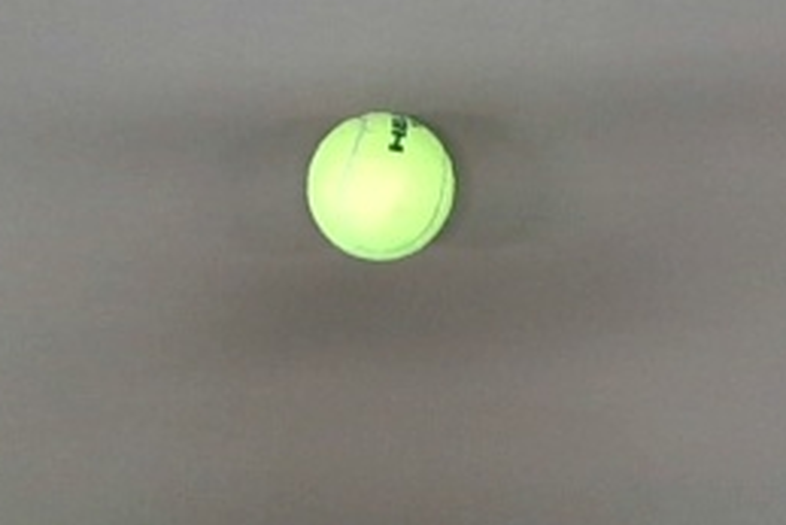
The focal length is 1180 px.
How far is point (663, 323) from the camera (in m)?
0.583
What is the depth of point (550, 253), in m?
0.575
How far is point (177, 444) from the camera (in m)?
0.594
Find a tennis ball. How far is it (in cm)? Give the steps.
Position in the image: (383, 174)
Endpoints: (380, 113), (380, 259)
Apparent size = 259 − 113 = 146 px
Actual size ≈ 6.2 cm
Depth = focal length × actual size ÷ apparent size = 1180 × 6.2 ÷ 146 = 50.1 cm
